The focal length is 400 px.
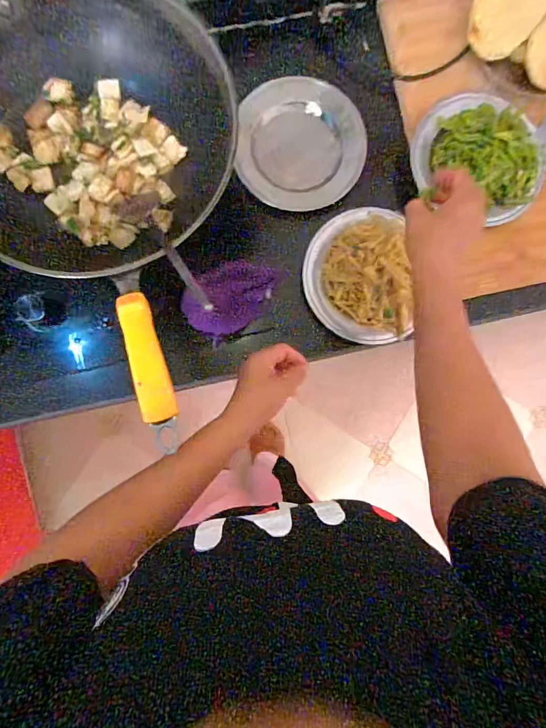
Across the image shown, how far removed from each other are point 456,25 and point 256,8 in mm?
326

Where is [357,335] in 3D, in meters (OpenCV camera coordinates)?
(0.133, -0.046, 0.635)

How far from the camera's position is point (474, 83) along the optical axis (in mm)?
670

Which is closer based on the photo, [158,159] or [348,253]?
[158,159]

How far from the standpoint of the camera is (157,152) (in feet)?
1.784

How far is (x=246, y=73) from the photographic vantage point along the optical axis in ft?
2.050

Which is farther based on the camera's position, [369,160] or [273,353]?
[369,160]

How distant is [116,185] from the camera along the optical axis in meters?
0.535

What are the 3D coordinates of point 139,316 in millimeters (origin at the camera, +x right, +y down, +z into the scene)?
(-136, -48, 405)

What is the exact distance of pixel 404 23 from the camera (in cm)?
67.0

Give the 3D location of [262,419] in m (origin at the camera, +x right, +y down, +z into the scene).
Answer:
(-0.013, 0.066, 0.473)

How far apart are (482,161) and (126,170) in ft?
1.705

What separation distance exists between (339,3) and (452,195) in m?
0.455

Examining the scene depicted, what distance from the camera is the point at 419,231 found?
46.9cm

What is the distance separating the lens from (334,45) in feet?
2.188

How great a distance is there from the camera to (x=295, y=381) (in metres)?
0.489

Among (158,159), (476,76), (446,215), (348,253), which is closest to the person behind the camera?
(446,215)

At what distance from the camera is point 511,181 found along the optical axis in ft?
2.078

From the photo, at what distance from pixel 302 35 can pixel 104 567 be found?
0.800m

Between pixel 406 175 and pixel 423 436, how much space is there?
0.431m

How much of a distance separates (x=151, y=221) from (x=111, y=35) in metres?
0.243

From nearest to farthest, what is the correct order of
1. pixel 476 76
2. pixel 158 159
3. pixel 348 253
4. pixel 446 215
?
pixel 446 215
pixel 158 159
pixel 348 253
pixel 476 76

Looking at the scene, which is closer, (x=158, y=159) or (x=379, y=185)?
(x=158, y=159)
